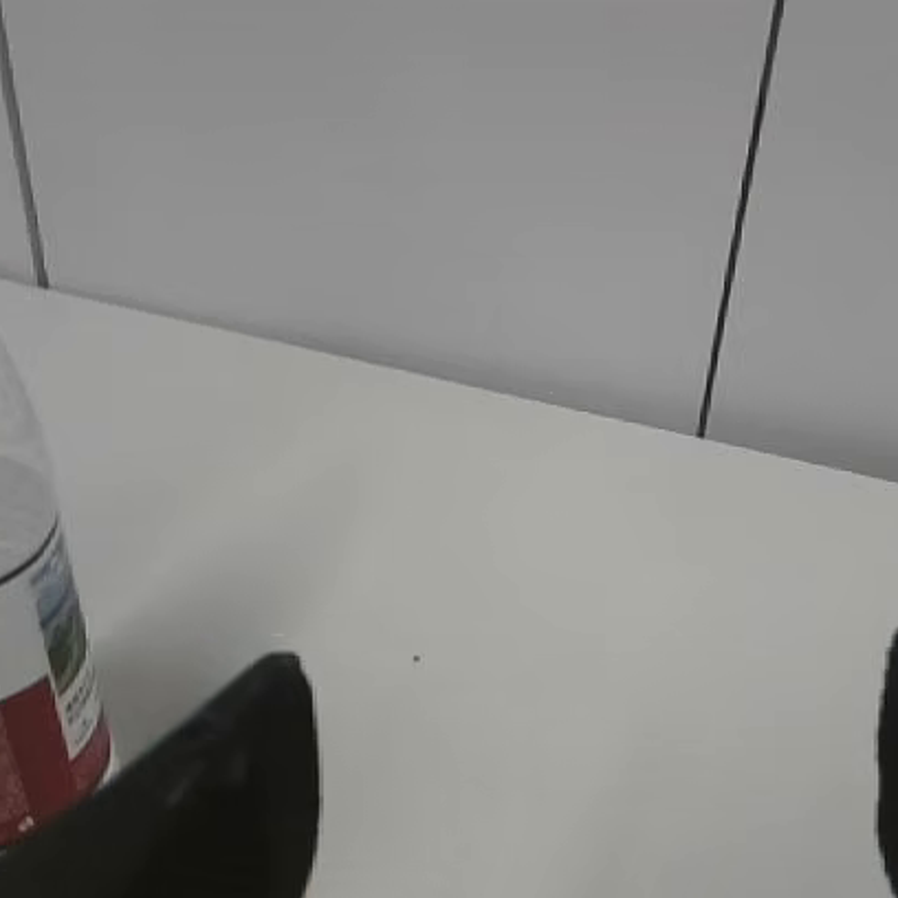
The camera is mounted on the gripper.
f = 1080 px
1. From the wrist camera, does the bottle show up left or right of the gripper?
left
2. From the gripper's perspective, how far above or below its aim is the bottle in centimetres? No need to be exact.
10 centimeters down
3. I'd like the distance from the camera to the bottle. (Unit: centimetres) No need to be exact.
28 centimeters
